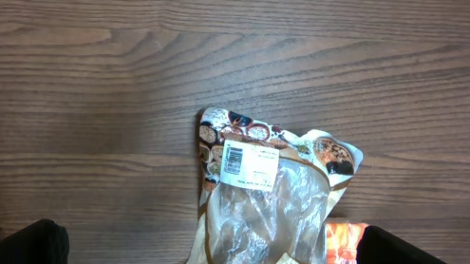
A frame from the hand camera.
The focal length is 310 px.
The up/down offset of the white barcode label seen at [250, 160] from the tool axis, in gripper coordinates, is 71 mm down.
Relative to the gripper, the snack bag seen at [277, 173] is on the right.
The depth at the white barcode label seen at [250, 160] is 270 mm.
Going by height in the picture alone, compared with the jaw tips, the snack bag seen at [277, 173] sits higher.
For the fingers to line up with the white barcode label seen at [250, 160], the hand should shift 35 mm to the right.
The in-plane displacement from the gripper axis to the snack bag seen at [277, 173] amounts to 59 mm to the right and 81 mm down.
